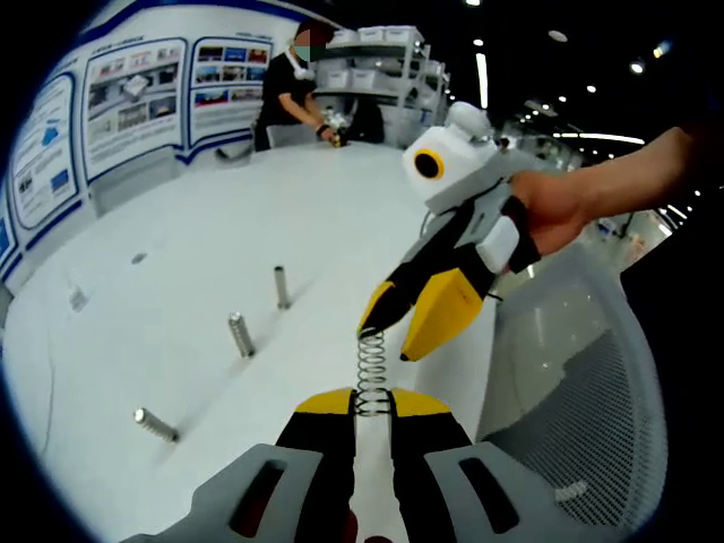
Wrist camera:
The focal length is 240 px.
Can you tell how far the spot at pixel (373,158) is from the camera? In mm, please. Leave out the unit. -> 1079
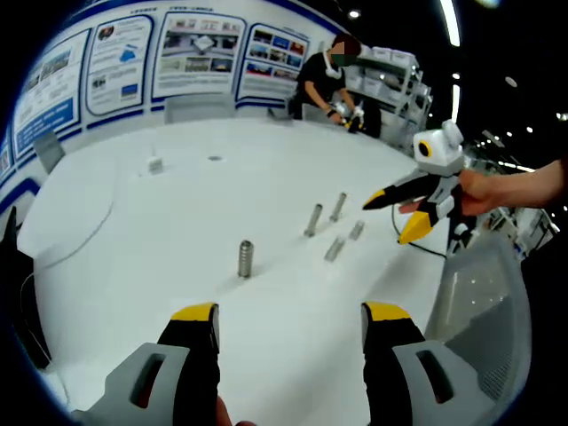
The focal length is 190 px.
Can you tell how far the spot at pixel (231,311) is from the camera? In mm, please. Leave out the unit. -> 183
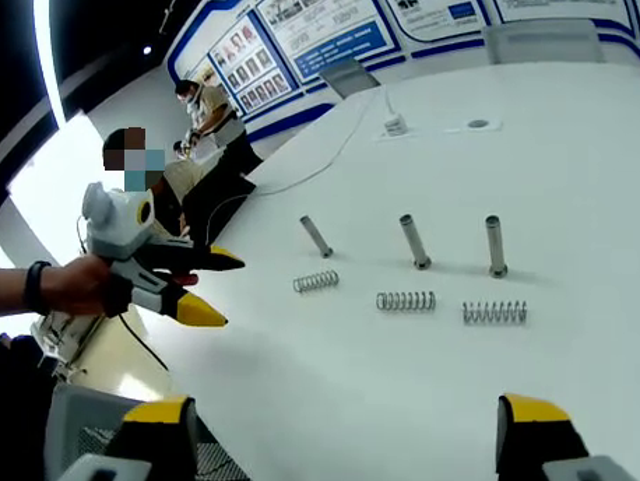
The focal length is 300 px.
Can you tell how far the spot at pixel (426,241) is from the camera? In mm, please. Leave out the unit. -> 292
